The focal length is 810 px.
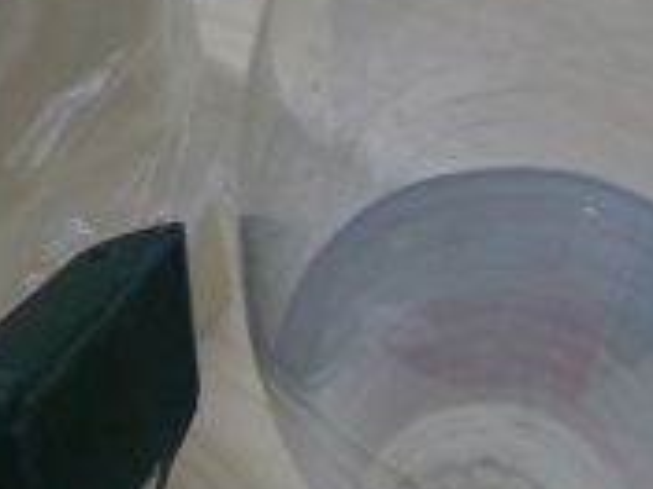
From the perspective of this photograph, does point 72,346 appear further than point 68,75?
No

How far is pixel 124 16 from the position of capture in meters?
0.147

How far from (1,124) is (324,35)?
18.8 cm

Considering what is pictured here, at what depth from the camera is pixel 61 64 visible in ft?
0.471

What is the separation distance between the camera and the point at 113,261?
0.089 metres

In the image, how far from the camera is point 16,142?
14.6 centimetres

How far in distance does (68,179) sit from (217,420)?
0.324ft

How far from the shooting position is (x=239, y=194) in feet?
0.911

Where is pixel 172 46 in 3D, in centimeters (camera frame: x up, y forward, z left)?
(3.9, 16.3, 3.0)

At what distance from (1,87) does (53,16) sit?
0.046 ft

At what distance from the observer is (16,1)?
131 millimetres

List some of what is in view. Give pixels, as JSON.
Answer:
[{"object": "clear bottle", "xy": [584, 268]}]

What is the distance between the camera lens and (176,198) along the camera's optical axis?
0.572 feet

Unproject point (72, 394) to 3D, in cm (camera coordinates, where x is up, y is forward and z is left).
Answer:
(-1.3, 7.4, 2.1)

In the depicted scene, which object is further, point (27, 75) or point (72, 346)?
point (27, 75)

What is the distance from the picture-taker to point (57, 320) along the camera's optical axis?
78 millimetres

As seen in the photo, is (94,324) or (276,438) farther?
(276,438)

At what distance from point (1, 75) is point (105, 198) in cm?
3.7
